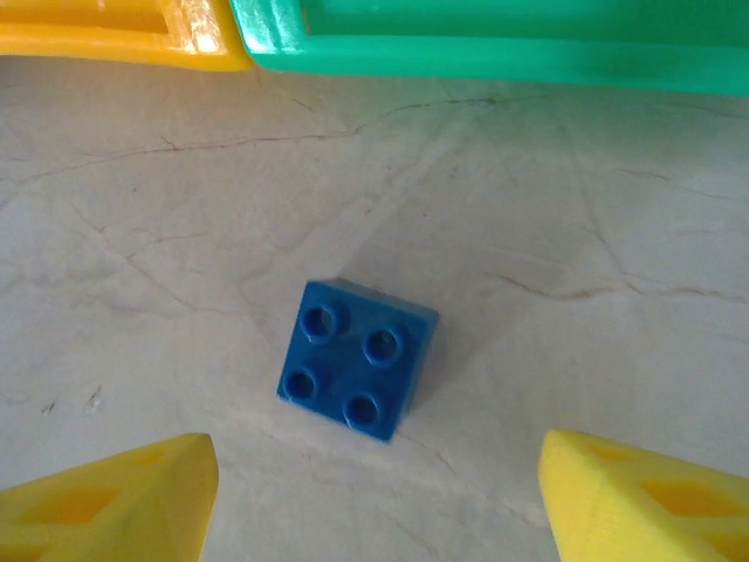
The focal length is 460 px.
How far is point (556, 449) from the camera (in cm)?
8.6
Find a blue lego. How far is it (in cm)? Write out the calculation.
Position in the image: (359, 340)
Edge pixels: (291, 336), (418, 378)
Size in the image = sqrt((418 - 291)^2 + (378 - 336)^2) = 134 px
Physical size: about 3.2 cm
Depth = focal length * physical size / size in the image = 460 * 3.2 / 134 = 11.0 cm
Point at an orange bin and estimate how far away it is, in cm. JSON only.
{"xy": [191, 34], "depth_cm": 9.7}
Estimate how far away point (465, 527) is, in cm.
12.3
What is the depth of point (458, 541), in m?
0.124
